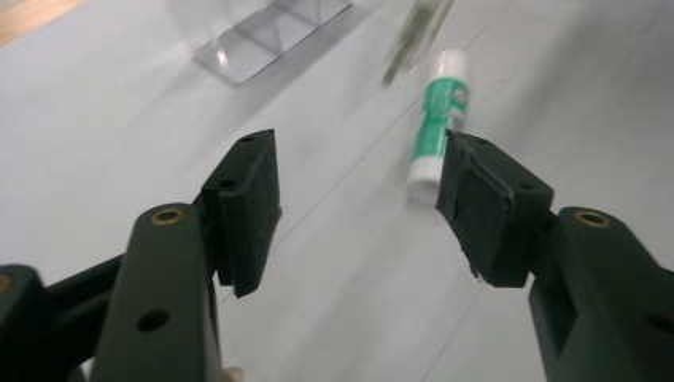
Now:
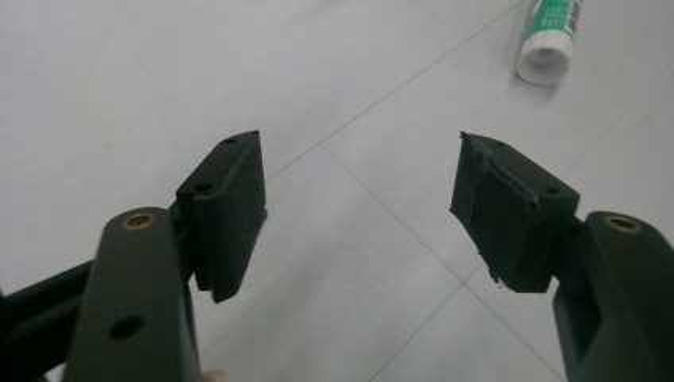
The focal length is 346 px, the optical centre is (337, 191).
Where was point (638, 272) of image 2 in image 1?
on the gripper
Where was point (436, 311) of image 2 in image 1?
out of view
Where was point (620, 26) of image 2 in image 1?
[515, 116]
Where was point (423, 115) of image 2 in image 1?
[315, 264]
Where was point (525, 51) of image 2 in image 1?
[410, 178]
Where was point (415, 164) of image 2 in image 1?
[306, 330]
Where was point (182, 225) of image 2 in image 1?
on the gripper
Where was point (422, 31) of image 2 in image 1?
[313, 156]
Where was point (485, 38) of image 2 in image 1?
[379, 154]
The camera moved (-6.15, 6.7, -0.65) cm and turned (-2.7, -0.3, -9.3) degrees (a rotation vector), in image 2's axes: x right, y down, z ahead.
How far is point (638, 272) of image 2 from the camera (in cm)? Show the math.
Match in image 1: it moves with the camera, so can't triangulate
Depth ≈ 6.0 cm
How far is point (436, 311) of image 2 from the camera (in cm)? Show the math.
Match in image 1: out of view, so can't triangulate
Depth ≈ 13.8 cm
